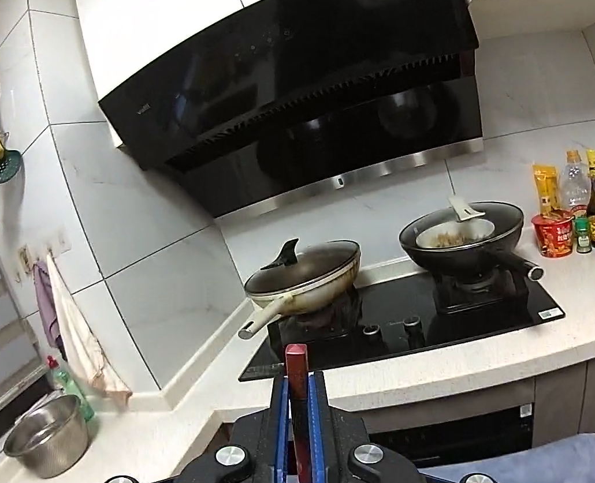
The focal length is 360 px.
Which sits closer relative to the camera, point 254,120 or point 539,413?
point 539,413

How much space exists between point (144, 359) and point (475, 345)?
2.382 ft

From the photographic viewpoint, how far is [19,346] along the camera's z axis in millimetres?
828

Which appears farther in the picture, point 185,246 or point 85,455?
point 185,246

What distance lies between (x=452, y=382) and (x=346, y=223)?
67.4cm

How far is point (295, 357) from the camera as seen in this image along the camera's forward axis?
0.357 ft

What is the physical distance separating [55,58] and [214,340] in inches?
37.10

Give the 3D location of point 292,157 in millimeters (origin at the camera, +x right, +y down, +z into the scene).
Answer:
(-15, -241, 1004)

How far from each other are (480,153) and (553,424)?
0.78 meters

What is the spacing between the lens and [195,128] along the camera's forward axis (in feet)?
2.74

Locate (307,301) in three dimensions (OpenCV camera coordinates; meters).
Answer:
(0.024, 0.139, 0.824)

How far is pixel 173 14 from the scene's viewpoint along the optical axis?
705mm

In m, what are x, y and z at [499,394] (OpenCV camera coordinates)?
(0.383, 0.273, 0.546)

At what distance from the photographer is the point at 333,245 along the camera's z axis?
96.6cm

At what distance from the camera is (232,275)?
4.094 ft

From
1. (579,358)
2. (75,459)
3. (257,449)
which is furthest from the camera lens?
(75,459)

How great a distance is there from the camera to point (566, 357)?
1.581ft

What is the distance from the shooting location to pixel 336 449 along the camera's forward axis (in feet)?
0.24

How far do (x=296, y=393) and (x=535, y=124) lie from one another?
1.17 metres

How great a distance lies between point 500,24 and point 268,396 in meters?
1.24

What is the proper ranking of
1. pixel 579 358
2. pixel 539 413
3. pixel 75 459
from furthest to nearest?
pixel 75 459 > pixel 539 413 > pixel 579 358

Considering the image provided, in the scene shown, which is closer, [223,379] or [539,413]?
[539,413]

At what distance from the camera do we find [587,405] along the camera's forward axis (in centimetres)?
49.6
